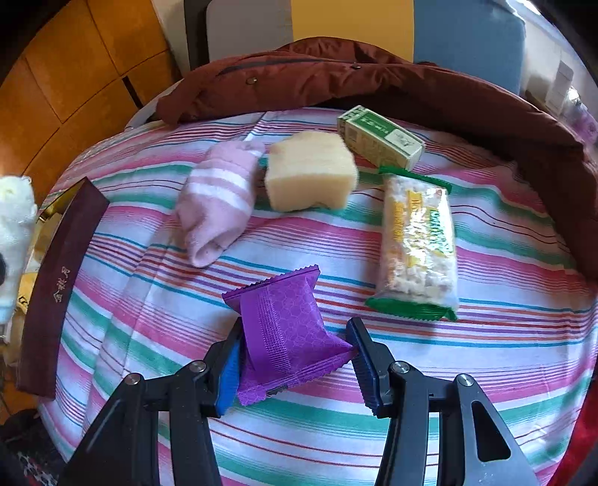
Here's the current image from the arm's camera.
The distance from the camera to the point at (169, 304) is 14 centimeters.
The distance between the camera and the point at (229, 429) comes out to 10 centimeters.
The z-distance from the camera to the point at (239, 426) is 10 centimeters.
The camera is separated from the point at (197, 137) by 24 centimeters.
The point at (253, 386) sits 9 centimeters from the camera.
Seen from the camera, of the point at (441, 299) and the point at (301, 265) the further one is the point at (301, 265).
